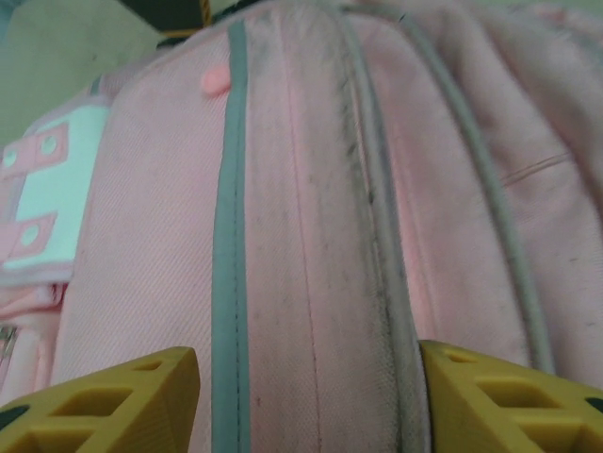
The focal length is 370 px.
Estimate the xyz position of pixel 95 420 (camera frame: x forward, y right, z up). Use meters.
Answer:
(0.061, -0.034, -0.033)

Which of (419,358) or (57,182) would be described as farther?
(57,182)

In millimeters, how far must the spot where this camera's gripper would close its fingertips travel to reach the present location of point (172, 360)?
31

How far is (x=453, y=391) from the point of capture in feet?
0.226

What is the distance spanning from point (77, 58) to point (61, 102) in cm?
6.2

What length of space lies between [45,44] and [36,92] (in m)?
0.086

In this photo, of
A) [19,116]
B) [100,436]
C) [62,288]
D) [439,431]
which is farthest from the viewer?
[19,116]

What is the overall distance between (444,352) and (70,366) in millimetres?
140

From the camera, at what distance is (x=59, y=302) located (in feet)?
0.596

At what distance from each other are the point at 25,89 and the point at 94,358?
19.03 inches

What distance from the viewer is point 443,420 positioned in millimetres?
74

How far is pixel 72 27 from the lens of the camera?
47.1 cm

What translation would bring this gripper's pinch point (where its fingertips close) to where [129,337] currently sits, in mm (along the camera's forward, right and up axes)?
(46, -65, -9)

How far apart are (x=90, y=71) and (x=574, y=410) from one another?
1.599ft

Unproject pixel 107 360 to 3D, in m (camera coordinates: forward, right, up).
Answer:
(0.138, -0.072, -0.052)

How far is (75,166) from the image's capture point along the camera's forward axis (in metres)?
0.209

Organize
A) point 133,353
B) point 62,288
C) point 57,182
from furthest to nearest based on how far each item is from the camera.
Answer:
point 57,182, point 62,288, point 133,353

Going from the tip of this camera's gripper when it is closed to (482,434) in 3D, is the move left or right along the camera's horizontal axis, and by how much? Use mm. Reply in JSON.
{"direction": "right", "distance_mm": 29}

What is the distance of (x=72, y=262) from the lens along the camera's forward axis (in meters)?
0.181

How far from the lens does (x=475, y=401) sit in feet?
0.206

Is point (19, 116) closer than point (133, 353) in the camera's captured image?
No

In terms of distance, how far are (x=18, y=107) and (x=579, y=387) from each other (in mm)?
594

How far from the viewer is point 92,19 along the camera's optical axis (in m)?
0.452

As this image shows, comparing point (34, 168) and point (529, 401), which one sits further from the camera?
point (34, 168)

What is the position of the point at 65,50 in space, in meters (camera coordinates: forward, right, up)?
(0.457, -0.292, 0.218)

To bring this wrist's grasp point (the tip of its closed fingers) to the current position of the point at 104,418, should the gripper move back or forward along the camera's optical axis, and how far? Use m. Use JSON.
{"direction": "back", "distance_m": 0.033}

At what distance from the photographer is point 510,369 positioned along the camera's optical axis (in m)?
0.073
